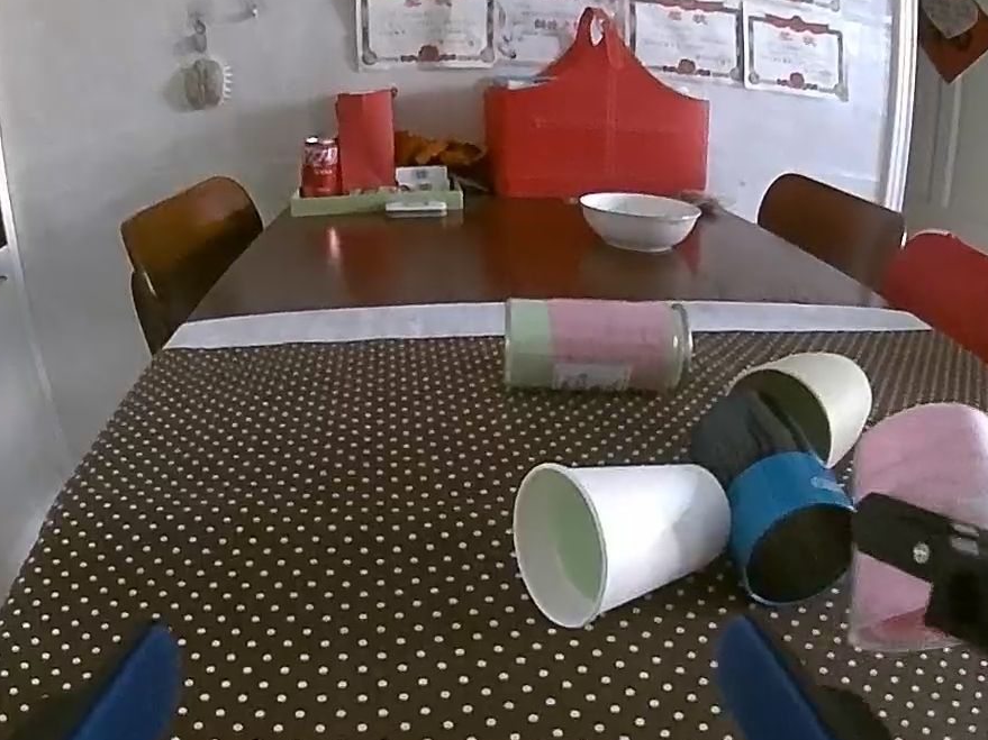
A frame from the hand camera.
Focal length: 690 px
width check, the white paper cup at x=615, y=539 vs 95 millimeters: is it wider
Nope
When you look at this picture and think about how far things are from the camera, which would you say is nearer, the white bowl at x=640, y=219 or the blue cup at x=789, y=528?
blue cup
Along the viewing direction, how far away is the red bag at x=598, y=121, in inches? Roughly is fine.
45
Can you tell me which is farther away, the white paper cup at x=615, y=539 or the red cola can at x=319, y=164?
red cola can
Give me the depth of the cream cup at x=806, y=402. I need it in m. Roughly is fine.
0.36
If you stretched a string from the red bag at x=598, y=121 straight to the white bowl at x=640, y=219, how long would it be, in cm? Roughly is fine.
41
